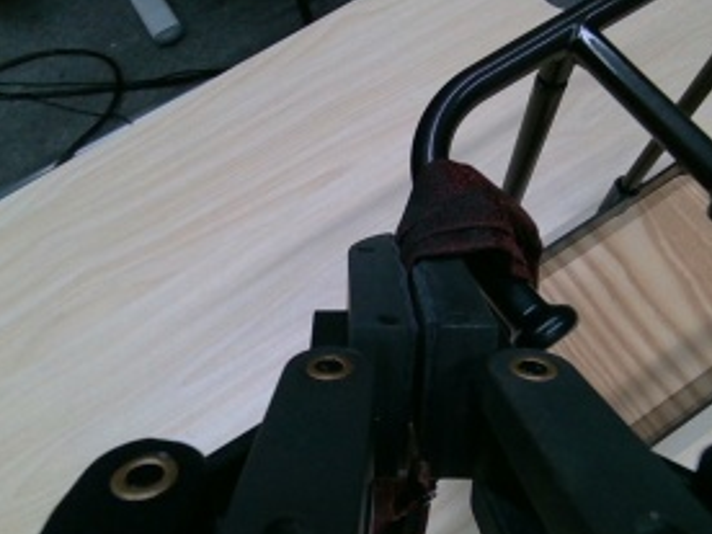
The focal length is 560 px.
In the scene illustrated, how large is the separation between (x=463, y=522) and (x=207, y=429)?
0.440 feet

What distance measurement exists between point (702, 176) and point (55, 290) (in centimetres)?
33.2

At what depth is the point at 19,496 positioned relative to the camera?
28.3 centimetres

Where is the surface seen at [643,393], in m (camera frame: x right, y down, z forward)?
(0.135, 0.059, 0.259)

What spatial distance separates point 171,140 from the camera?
36.6cm

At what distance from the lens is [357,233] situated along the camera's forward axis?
1.056 feet

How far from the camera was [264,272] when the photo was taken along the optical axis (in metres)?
0.319

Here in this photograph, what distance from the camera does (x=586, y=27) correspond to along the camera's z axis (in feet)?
0.397

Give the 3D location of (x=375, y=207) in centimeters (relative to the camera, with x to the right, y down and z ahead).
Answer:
(1.1, -3.4, 32.7)

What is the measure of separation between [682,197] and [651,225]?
0.081 ft

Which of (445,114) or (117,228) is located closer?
(445,114)

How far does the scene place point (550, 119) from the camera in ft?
0.490

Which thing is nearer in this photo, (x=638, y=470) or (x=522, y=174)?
(x=638, y=470)

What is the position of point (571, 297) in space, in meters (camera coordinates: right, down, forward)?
(0.109, 0.016, 0.282)

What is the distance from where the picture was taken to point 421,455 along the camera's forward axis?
0.088 metres

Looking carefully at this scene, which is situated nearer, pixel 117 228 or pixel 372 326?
pixel 372 326

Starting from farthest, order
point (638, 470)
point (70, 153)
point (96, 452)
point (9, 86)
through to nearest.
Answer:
point (9, 86)
point (70, 153)
point (96, 452)
point (638, 470)

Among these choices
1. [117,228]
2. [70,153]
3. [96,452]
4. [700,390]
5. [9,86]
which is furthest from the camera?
[9,86]

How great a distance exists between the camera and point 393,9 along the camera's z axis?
0.390 meters

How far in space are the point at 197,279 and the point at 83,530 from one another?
0.277m

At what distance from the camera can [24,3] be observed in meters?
1.390

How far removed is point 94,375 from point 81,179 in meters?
0.133

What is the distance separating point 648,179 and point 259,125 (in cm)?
23.0
